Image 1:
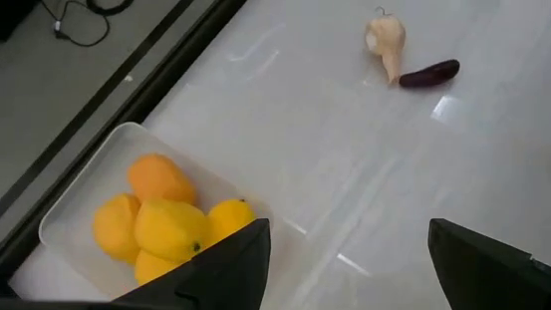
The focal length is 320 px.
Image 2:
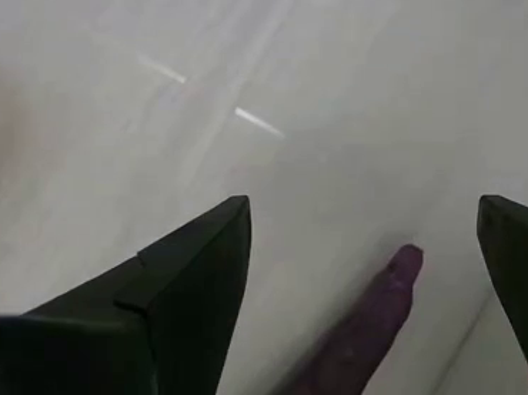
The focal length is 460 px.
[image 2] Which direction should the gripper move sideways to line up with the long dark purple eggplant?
right
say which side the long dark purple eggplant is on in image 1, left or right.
right
